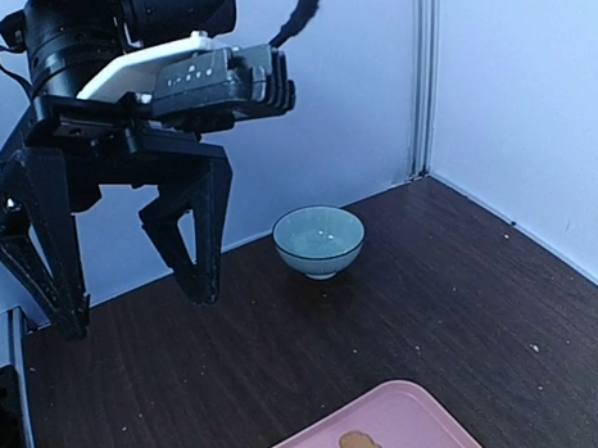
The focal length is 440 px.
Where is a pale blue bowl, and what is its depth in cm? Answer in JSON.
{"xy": [317, 239], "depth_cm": 55.5}
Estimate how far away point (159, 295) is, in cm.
54.9
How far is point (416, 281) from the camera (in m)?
0.524
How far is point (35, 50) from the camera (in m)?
0.189
